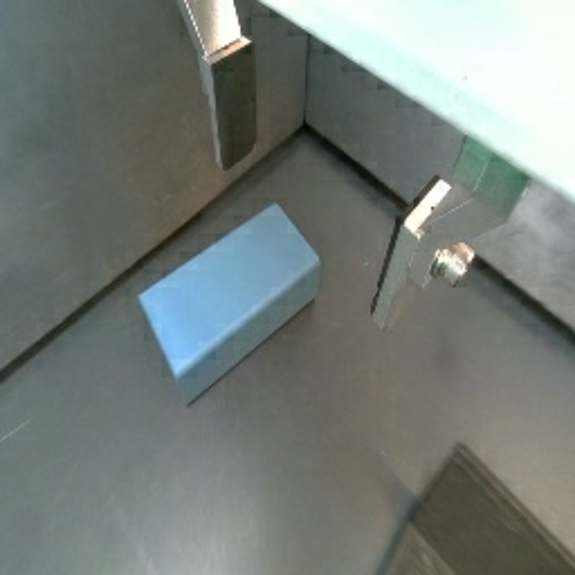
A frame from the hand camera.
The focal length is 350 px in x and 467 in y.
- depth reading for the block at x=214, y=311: 201 mm
